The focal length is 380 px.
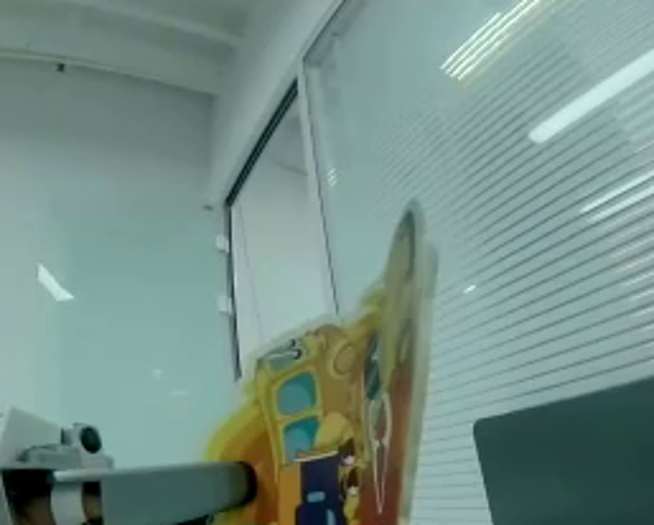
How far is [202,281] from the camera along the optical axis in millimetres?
1904

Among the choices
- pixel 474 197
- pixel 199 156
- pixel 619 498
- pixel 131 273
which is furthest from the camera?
pixel 199 156

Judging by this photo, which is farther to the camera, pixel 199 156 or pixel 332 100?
pixel 199 156

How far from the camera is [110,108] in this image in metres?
2.263

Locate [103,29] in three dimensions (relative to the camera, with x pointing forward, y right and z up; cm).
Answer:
(223.4, -143.2, 149.7)

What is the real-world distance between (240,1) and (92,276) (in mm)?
1858

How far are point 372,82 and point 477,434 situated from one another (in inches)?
36.00

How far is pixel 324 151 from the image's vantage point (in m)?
1.201

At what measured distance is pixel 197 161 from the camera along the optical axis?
227.6 centimetres

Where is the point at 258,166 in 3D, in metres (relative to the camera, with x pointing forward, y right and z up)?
(1.917, -0.337, 0.467)

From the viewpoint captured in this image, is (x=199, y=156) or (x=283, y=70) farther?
(x=199, y=156)

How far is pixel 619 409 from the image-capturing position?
0.350m

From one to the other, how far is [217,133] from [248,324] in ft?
3.895

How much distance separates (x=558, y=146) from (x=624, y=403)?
393 millimetres

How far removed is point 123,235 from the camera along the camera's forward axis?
187.7 centimetres

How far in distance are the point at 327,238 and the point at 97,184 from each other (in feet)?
5.036

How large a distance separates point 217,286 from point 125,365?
1.867ft

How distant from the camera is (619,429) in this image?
344 mm

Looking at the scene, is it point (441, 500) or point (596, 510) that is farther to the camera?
point (441, 500)

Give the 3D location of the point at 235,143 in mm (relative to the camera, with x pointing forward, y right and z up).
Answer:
(1950, -460, 593)

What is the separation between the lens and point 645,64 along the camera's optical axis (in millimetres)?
418

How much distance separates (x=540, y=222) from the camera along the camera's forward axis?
21.11 inches

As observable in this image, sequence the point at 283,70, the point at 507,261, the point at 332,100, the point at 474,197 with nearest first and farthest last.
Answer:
the point at 507,261
the point at 474,197
the point at 332,100
the point at 283,70
